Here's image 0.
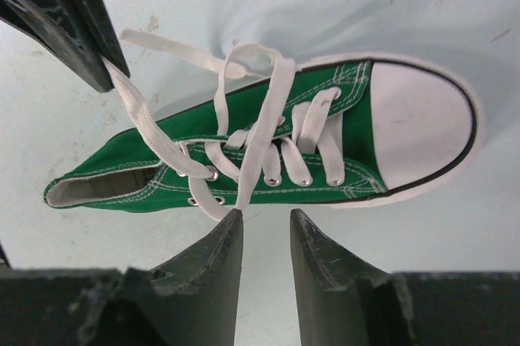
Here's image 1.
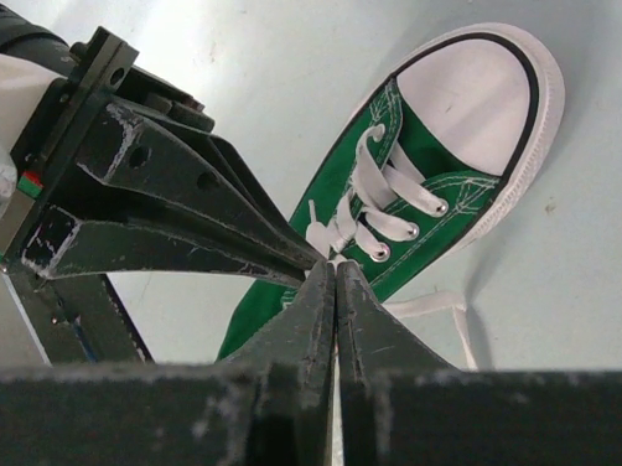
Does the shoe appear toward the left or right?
Right.
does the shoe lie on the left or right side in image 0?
Right.
